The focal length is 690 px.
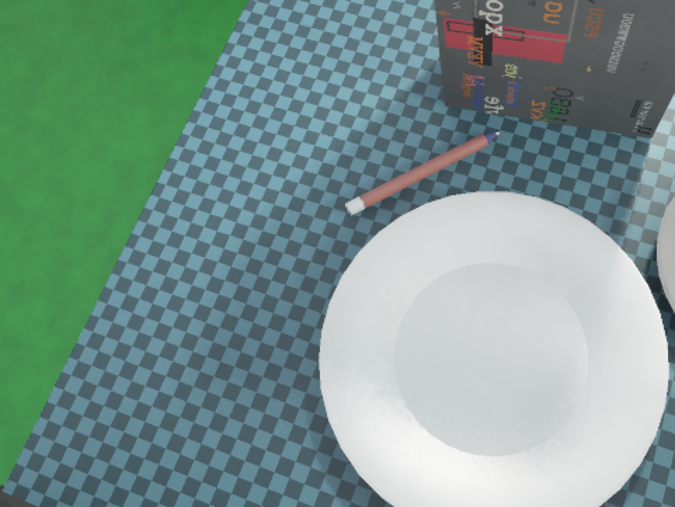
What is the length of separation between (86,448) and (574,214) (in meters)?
0.373

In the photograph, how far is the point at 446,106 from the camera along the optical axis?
528 mm

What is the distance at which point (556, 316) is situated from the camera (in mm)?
460

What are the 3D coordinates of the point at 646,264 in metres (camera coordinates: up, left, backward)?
(-0.008, -0.216, -0.462)

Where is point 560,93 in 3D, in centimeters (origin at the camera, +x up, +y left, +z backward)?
(11.2, -15.6, -46.7)

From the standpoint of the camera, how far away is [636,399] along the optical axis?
1.392ft

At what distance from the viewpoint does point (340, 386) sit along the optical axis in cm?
46.4

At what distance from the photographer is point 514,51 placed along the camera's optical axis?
436mm

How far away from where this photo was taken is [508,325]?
1.526 feet

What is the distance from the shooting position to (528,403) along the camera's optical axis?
1.467ft

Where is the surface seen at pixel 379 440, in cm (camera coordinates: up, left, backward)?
(-12.1, -2.8, -45.1)

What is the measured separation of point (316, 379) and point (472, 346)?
11.0cm

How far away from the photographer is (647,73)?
41.7cm

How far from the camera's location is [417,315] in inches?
18.91
